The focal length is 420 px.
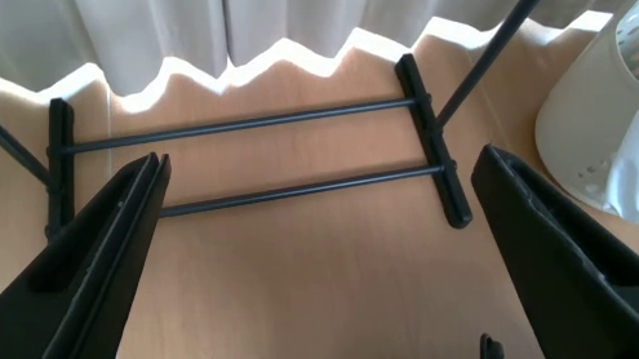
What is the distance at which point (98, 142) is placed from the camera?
81.8 centimetres

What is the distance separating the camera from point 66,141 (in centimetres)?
80.7

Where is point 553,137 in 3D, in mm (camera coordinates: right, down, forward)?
(467, -85, 878)

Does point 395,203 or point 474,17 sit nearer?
point 395,203

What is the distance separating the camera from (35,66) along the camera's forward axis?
784mm

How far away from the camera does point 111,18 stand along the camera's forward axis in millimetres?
699

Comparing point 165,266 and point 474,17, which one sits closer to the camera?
point 165,266

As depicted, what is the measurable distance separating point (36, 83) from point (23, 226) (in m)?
0.297

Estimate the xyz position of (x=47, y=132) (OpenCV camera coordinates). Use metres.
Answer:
(-0.563, -0.098, 0.826)

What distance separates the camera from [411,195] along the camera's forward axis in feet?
2.847

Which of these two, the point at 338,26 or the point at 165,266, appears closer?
the point at 165,266

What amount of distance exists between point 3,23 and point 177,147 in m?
0.363

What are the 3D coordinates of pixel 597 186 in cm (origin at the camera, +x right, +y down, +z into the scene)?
(51.9, 1.3, 82.4)

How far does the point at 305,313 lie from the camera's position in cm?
74.9

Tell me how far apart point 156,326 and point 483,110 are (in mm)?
816

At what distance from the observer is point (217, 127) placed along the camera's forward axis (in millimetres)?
866

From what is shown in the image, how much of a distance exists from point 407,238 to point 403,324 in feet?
0.533

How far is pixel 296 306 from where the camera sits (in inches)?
29.62

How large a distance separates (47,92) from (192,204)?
16.47 inches

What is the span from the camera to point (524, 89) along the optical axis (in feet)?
3.341

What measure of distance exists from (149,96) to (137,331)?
0.488 m
